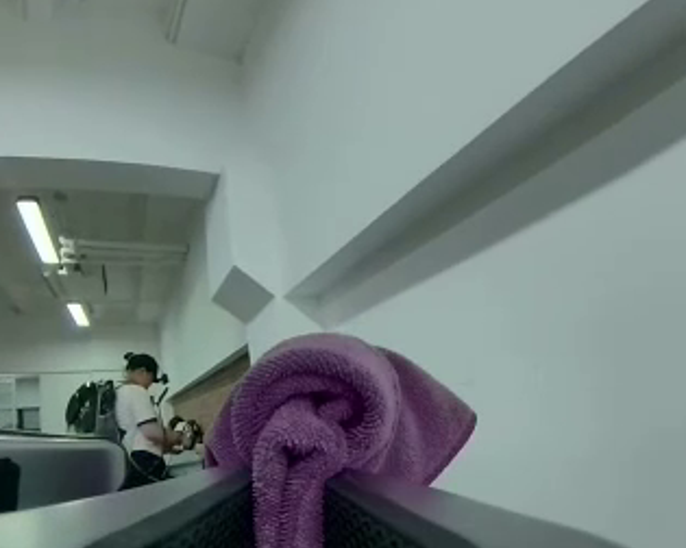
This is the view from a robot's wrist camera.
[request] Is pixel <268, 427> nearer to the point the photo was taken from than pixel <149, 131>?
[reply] Yes
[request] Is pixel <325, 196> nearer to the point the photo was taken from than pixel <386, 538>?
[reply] No
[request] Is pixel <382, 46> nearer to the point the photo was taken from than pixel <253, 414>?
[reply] No
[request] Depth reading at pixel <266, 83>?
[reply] 1532 millimetres
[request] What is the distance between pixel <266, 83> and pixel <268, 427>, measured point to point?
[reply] 1795 millimetres
